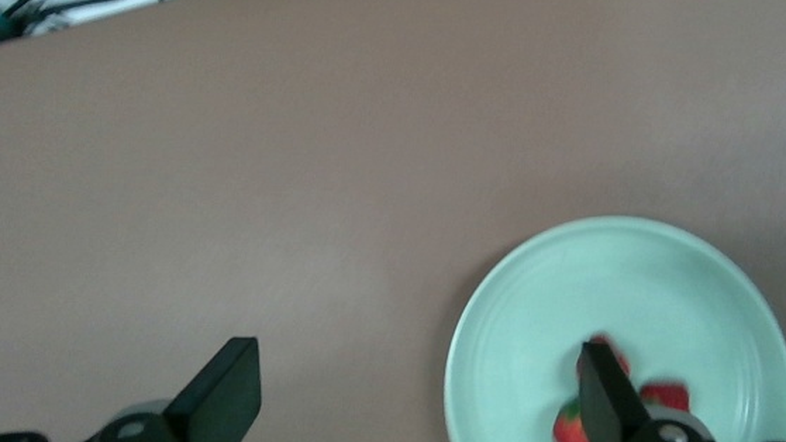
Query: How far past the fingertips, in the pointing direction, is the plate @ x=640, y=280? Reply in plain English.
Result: The remaining forward travel before the fingers are even with the plate is 174 mm.
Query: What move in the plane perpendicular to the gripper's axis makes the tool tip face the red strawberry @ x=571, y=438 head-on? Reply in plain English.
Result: Centering the claw on the red strawberry @ x=571, y=438 means moving it 76 mm to the right and 104 mm down.
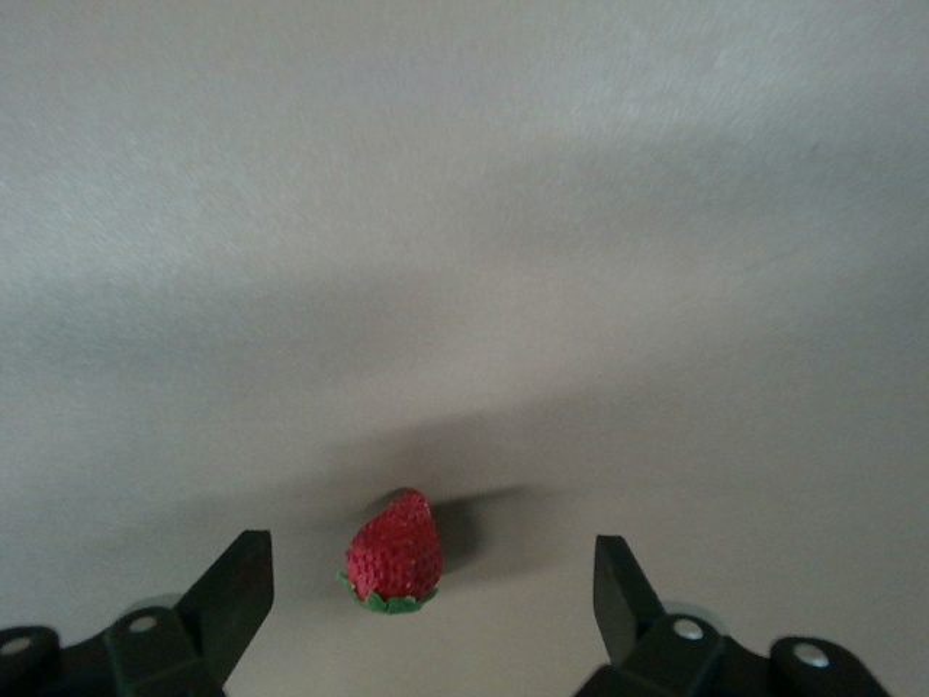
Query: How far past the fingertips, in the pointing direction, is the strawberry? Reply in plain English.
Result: The remaining forward travel before the fingers are even with the strawberry is 7 mm.
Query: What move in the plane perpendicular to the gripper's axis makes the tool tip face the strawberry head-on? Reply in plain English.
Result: Centering the claw on the strawberry means moving it 12 mm to the left and 0 mm up.
